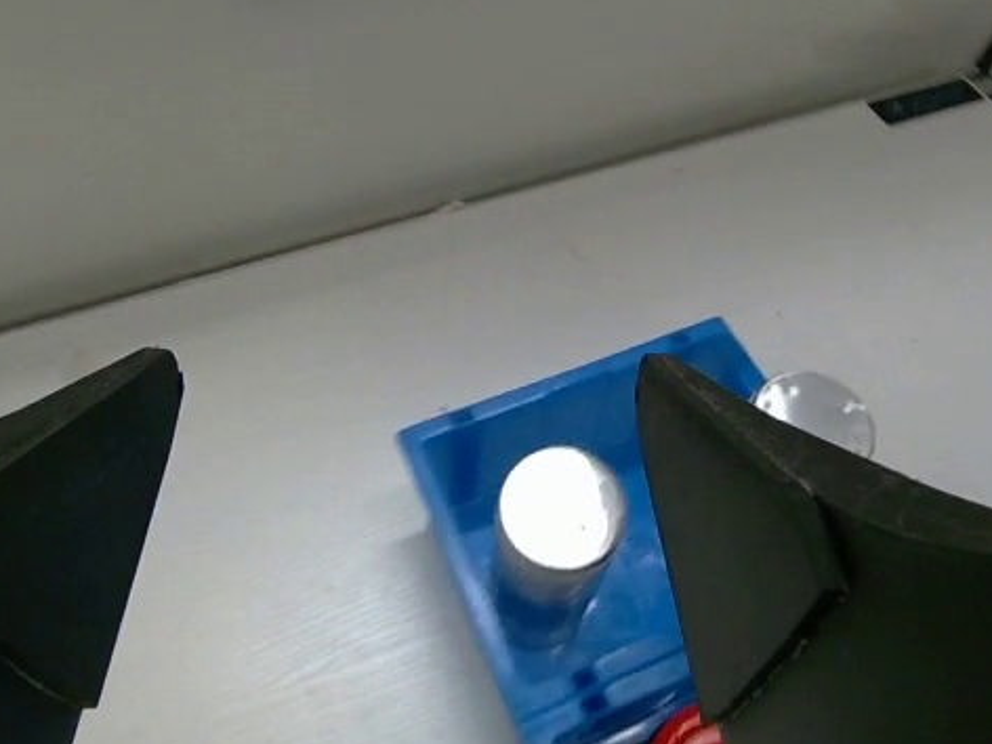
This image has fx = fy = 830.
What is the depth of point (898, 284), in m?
0.63
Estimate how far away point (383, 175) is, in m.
0.66
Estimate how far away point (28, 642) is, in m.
0.10
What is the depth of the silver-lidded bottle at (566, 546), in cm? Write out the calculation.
True span ≈ 5.1 cm
Edge pixels: (497, 546), (616, 546)
Apparent span = 616 − 497 = 119 px
Depth = focal length × true span / apparent span = 830 × 5.1 / 119 = 35.6 cm
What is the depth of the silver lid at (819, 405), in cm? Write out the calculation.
True span ≈ 5.3 cm
Edge pixels: (768, 382), (873, 430)
Apparent span = √((873 − 768)² + (430 − 382)²) = 115 px
Depth = focal length × true span / apparent span = 830 × 5.3 / 115 = 38.3 cm
